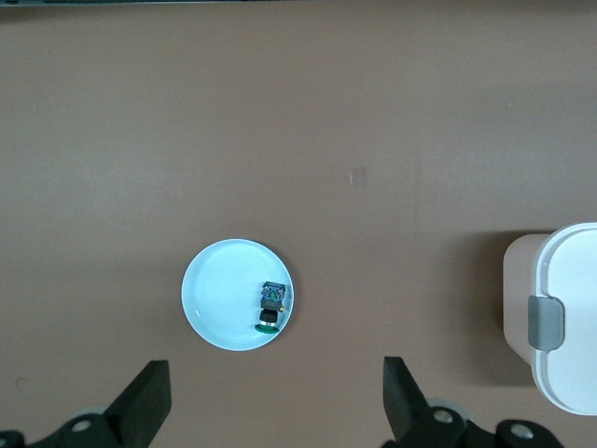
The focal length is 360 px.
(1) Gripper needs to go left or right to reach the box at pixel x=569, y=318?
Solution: Right.
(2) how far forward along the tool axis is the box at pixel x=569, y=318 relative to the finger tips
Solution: 25.5 centimeters.
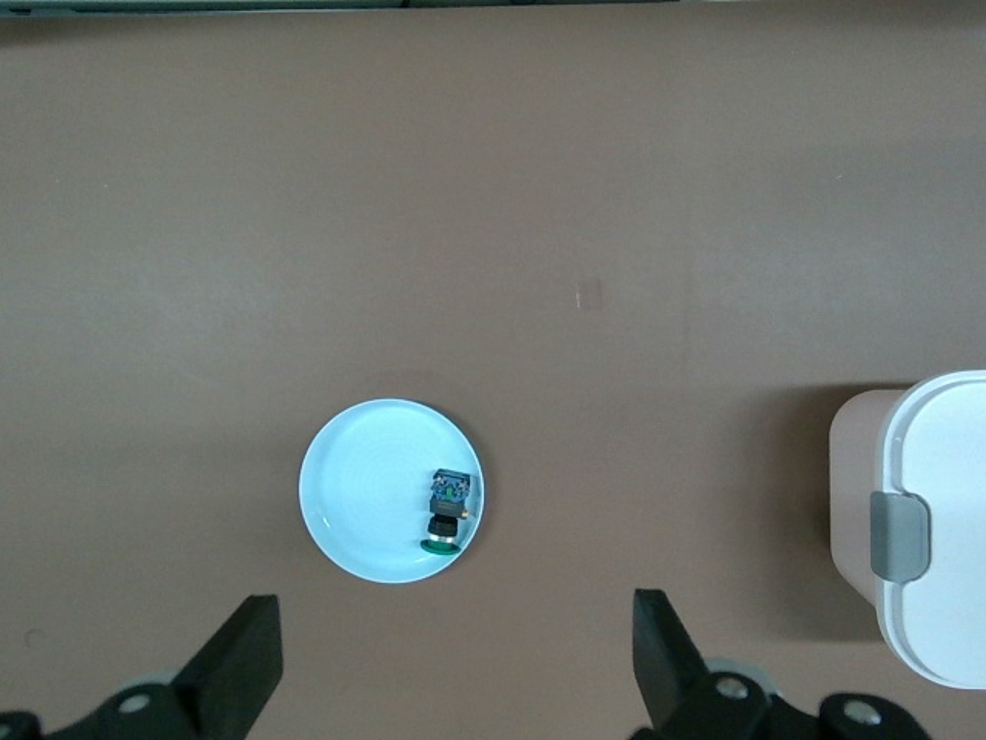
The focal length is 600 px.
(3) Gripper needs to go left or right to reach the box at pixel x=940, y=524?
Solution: Right.
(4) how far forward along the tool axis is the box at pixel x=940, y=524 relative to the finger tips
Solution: 25.6 centimeters.
